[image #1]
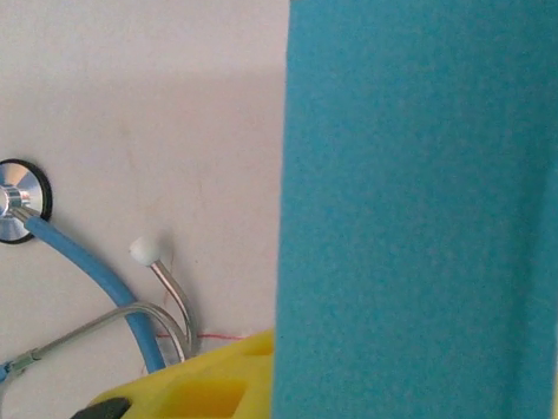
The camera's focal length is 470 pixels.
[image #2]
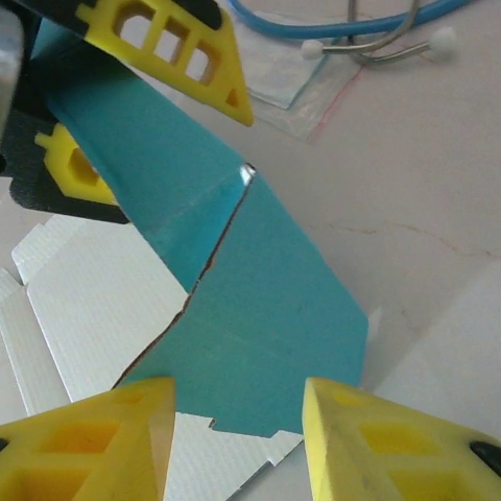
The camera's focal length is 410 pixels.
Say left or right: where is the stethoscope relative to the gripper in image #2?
Right.
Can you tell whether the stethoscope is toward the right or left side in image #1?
Left.
